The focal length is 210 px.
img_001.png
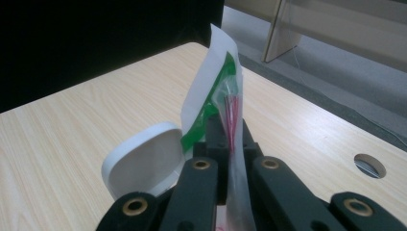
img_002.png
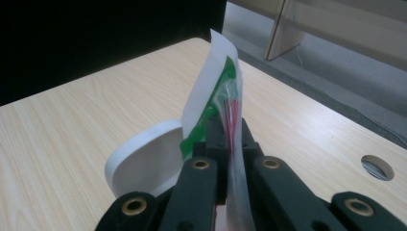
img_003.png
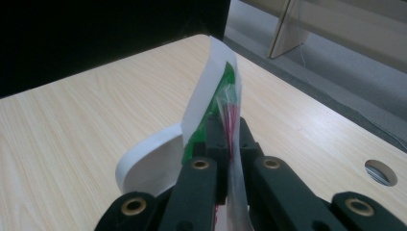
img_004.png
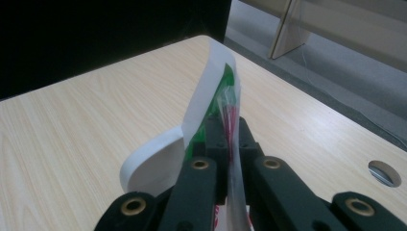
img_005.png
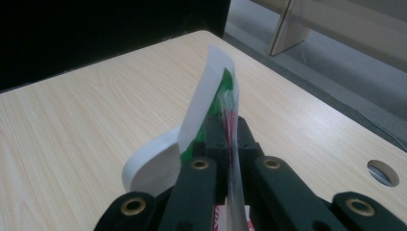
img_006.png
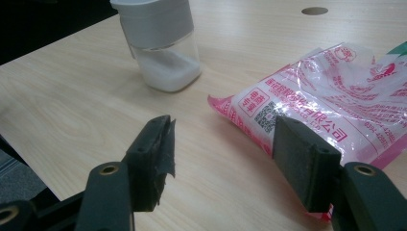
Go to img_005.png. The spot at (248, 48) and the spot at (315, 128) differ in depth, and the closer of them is the spot at (315, 128).
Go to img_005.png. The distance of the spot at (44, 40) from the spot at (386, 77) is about 92.4 inches.
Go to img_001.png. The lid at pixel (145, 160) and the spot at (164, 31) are 45.4 inches apart.
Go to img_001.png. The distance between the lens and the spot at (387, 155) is 14.9 inches.
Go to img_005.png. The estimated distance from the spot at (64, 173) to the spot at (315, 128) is 17.0 inches.
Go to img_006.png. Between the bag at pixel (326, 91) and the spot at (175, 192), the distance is 6.0 inches.
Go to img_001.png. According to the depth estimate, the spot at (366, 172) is 13.8 inches from the camera.
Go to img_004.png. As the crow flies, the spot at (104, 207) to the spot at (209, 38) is 19.7 inches.
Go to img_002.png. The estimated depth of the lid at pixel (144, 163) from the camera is 6.1 inches.
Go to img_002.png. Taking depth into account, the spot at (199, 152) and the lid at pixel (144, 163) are 3.2 inches apart.
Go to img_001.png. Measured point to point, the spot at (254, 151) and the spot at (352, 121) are 63.8 inches apart.
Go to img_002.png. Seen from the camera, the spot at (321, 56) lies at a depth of 75.6 inches.
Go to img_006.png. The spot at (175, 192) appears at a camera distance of 7.1 inches.
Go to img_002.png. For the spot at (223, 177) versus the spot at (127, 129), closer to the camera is the spot at (223, 177).
